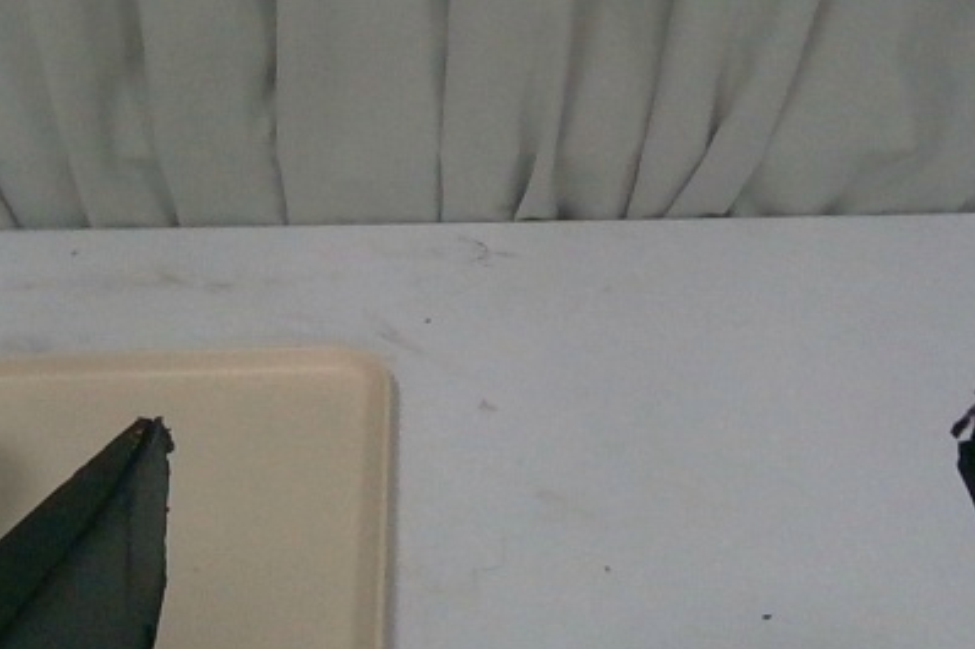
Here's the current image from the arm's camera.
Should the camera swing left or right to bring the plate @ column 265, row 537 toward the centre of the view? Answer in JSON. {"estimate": "left"}
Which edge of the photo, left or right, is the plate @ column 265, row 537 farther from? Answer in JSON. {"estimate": "right"}
